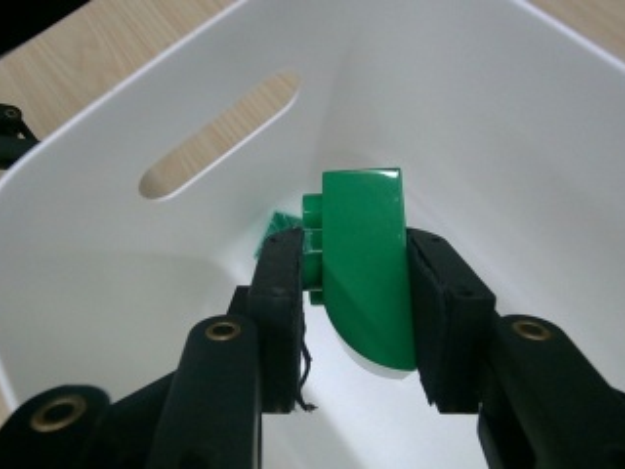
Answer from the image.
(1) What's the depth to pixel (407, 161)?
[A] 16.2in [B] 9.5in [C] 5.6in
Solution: [B] 9.5in
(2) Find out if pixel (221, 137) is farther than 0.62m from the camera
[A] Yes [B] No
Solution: [B] No
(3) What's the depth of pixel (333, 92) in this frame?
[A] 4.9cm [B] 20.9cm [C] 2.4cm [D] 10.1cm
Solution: [B] 20.9cm
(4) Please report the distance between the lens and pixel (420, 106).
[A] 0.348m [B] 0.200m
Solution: [B] 0.200m
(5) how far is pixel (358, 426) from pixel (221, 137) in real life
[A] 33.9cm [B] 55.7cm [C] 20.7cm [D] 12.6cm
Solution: [C] 20.7cm
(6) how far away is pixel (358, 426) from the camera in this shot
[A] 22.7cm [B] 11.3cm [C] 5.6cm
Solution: [A] 22.7cm
